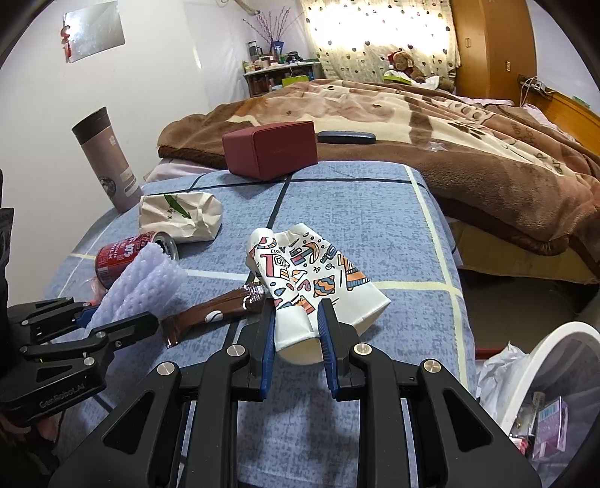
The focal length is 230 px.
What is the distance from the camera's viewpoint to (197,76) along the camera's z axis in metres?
1.25

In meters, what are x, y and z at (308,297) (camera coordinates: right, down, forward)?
(0.008, 0.025, 0.119)

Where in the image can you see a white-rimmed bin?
(555,375)

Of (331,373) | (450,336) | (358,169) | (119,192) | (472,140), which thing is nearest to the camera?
(331,373)

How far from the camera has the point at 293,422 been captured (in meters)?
0.11

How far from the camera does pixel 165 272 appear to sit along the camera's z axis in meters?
0.14

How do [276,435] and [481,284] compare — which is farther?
[481,284]

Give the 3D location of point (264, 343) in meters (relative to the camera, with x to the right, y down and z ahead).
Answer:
(-0.011, 0.036, 0.083)

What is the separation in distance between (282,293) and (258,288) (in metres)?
0.07

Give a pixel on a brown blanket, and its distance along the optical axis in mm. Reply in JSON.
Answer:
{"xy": [413, 124], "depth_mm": 569}

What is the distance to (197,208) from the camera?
218mm

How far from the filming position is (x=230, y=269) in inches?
7.85

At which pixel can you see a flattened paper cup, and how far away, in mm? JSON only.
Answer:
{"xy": [311, 278], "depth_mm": 134}

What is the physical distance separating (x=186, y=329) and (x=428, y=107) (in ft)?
3.50

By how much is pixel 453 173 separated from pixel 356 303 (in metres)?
0.39

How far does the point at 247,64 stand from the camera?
1.69 m

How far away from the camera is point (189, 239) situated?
21.9cm

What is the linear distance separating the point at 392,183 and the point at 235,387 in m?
0.27

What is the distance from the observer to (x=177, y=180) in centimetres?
37.5

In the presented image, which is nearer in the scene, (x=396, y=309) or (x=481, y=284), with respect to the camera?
(x=396, y=309)
